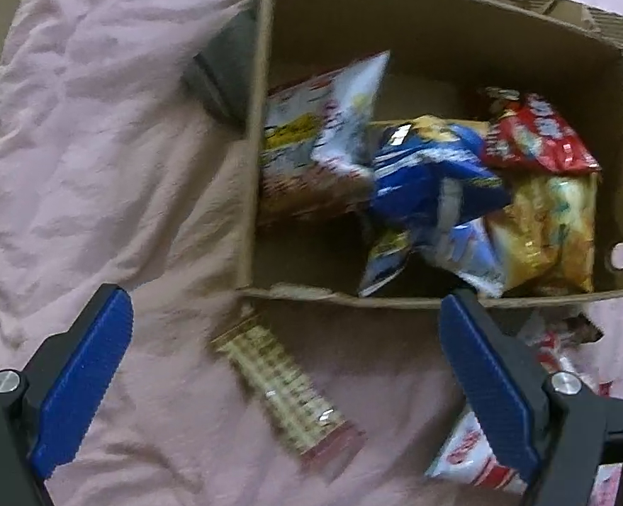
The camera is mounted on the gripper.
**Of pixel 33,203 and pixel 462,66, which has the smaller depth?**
pixel 33,203

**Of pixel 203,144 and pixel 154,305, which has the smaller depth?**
pixel 154,305

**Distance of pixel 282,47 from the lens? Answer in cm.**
28.1 centimetres

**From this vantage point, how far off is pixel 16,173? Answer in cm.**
25.5 centimetres

